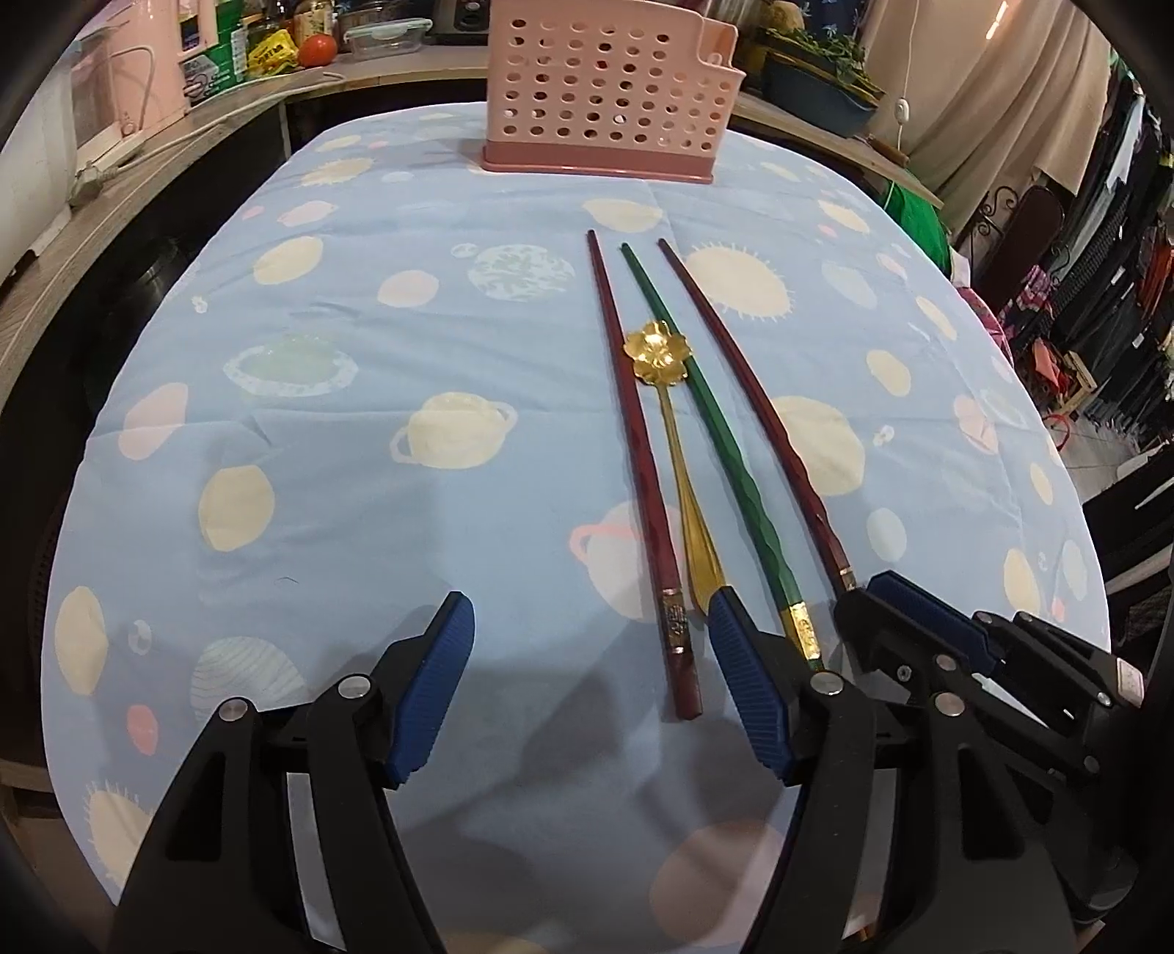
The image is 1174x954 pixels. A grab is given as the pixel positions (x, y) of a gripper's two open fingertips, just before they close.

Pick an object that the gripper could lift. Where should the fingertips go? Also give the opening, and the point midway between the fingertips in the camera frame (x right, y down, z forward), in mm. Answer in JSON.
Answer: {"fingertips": [[599, 360], [704, 348]], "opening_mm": 49, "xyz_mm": [27, -51, 181]}

